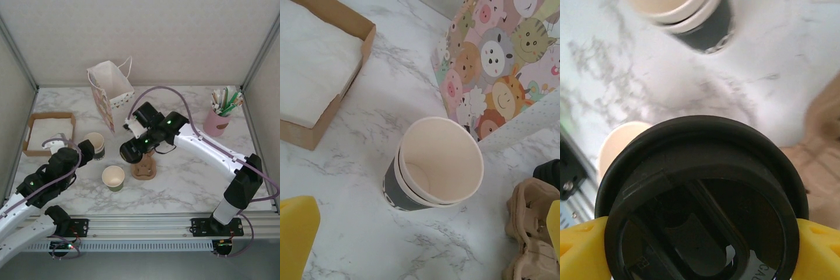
quick check: the stacked cups at [435, 163] or pixel [306, 234] closer to cam? pixel [306, 234]
depth of the animal-print bag at [519, 58] 26.5 cm
How far does the camera sit from pixel [368, 236]? 28.0 cm
Camera distance of pixel [421, 250]? 29.7 cm
Compared with pixel [377, 195], is pixel [383, 21] farther from the camera? (Y/N) Y
